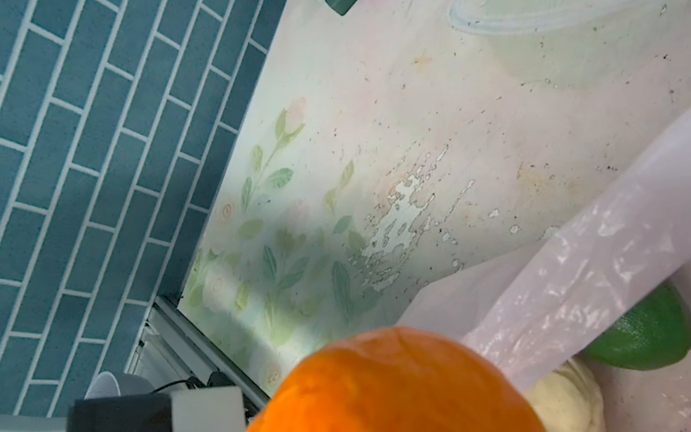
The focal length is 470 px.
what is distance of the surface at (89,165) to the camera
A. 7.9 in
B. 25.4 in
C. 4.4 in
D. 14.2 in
B

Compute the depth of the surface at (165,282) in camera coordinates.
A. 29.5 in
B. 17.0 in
A

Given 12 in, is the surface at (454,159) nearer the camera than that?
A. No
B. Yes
A

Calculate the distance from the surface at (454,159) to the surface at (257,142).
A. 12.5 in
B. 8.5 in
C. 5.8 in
A

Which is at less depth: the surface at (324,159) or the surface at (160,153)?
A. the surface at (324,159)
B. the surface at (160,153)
A

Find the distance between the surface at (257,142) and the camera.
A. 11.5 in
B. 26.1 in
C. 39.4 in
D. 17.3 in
B

